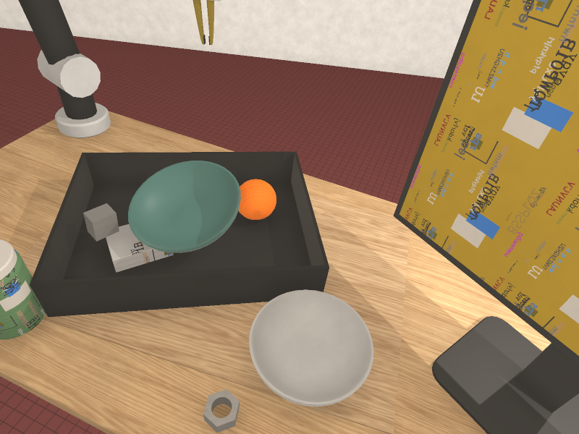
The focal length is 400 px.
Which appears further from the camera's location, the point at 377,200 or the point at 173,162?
the point at 377,200

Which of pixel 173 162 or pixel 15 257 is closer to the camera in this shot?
pixel 15 257

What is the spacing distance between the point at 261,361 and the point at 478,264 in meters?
0.312

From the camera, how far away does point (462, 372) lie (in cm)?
55.3

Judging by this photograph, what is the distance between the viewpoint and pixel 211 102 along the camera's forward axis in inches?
91.47

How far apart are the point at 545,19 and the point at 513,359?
450mm

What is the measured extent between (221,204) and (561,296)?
1.626ft

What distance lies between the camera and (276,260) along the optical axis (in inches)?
26.60

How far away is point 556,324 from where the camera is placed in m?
0.462

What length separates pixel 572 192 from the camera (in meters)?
0.398

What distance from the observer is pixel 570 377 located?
482mm

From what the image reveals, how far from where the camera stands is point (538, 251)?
0.449 metres

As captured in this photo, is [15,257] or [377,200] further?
[377,200]

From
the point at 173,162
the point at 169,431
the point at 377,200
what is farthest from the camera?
the point at 377,200

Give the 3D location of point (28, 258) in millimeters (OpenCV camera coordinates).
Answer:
(-417, 66, 634)

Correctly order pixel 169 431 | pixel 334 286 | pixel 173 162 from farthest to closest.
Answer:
pixel 173 162 → pixel 334 286 → pixel 169 431

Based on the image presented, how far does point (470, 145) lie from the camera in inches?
18.53

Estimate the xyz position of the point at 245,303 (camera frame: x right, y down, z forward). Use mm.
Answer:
(-67, 133, 611)

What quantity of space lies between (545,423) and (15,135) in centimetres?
225.1

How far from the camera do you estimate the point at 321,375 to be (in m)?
0.534

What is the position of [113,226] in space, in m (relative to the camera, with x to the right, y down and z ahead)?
(-0.282, 0.015, 0.637)

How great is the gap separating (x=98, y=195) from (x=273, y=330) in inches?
17.18

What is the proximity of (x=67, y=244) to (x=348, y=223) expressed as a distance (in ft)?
1.595
